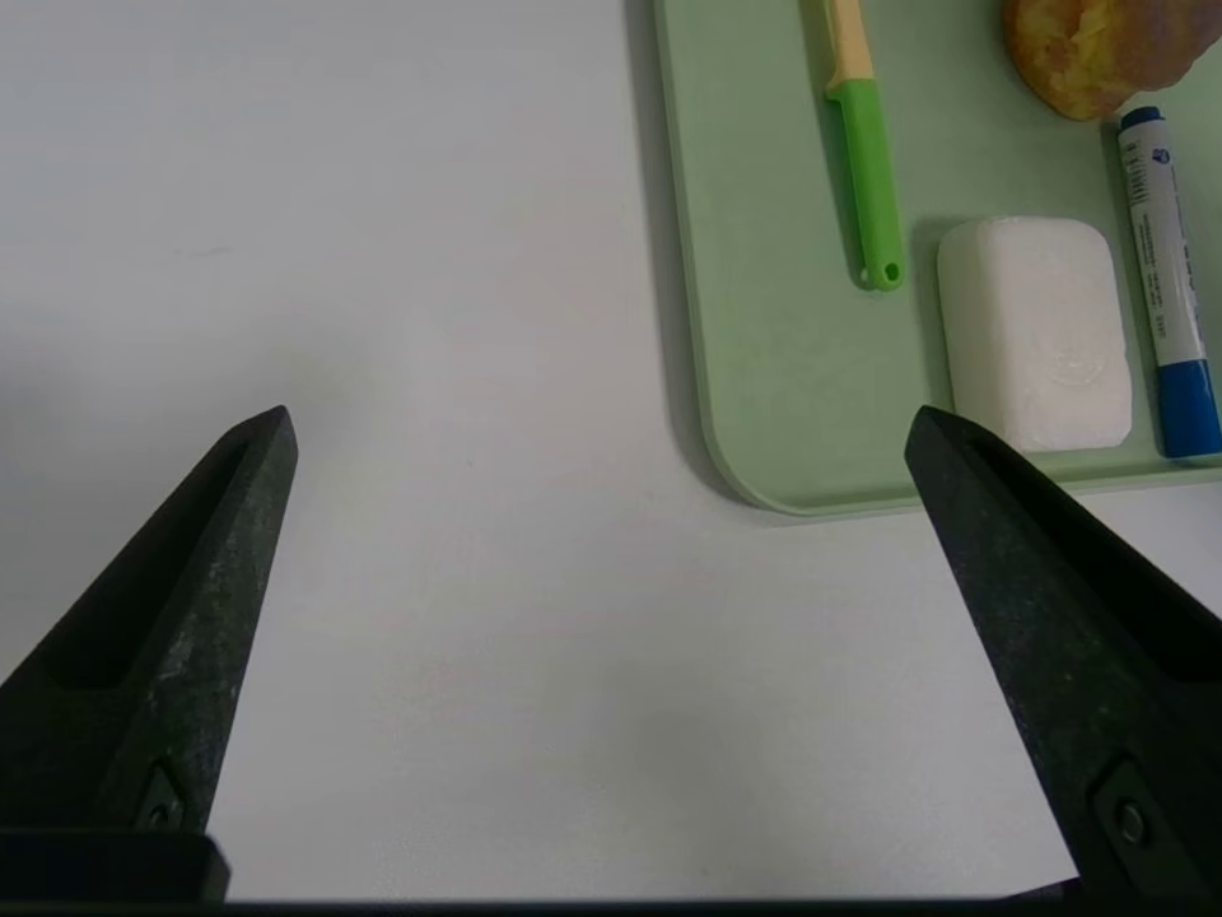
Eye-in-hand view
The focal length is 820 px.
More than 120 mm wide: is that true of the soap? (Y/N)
N
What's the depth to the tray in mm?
288 mm
